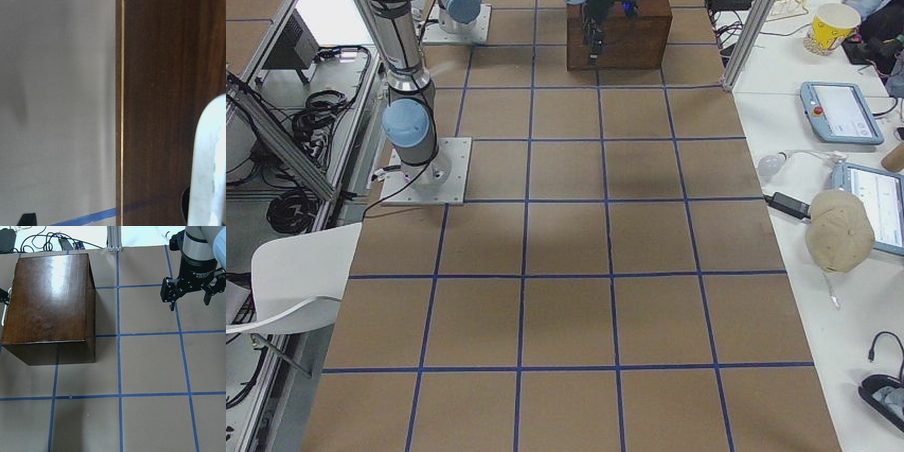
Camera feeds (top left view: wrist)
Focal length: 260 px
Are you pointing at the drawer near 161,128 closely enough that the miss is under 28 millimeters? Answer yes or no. No
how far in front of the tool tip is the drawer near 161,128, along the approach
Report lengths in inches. 1.9
